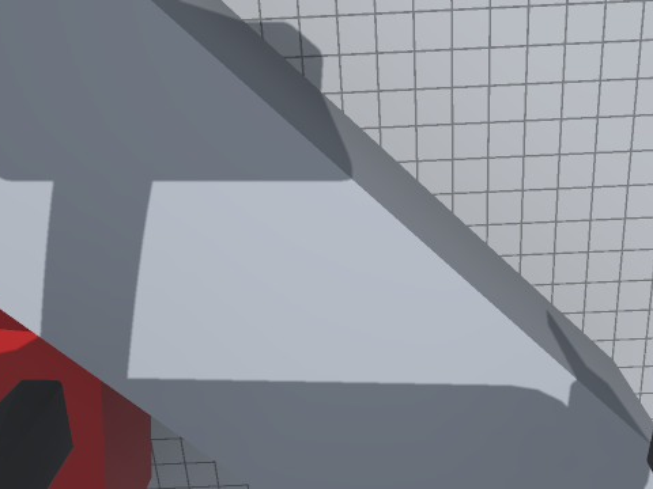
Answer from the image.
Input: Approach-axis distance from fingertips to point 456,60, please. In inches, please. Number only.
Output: 2.5
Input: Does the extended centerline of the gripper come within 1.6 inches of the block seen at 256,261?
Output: Yes.
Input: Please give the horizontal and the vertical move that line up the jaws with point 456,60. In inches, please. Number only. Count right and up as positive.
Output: 0.8, 1.9
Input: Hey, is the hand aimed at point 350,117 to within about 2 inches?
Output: Yes.
